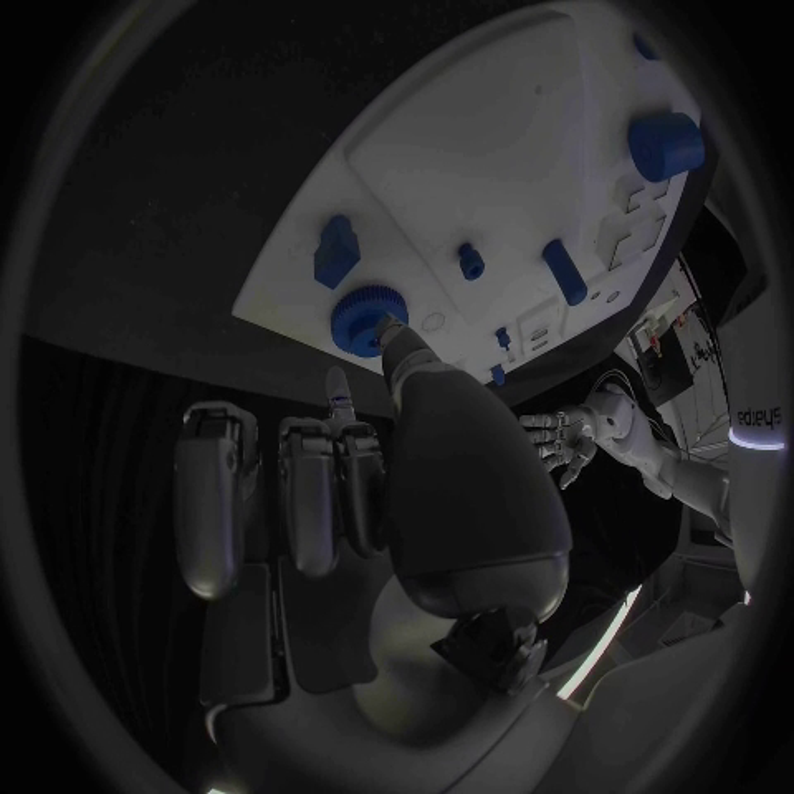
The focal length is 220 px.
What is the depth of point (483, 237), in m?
0.111
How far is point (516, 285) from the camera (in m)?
0.152
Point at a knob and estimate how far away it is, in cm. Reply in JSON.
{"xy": [369, 316], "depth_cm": 15.1}
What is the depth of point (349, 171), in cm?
8.1
